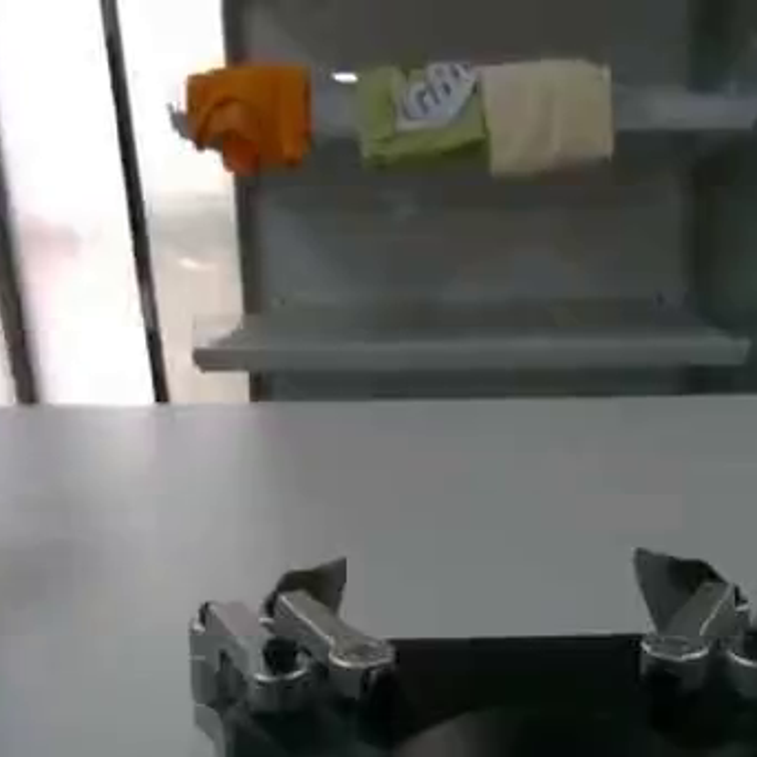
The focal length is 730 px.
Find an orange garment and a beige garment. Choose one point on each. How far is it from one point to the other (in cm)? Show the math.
Orange garment: at (246, 100), depth ~ 107.3 cm
Beige garment: at (550, 93), depth ~ 107.8 cm
Gap across the image ~ 45.0 cm
Depth gap = 107.8 - 107.3 = 0.5 cm
Distance = sqrt(gap across the image**2 + depth gap**2) = sqrt(45.0**2 + 0.5**2) = 45.0 cm
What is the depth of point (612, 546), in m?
0.379
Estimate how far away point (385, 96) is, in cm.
108.4
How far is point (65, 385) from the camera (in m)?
1.864
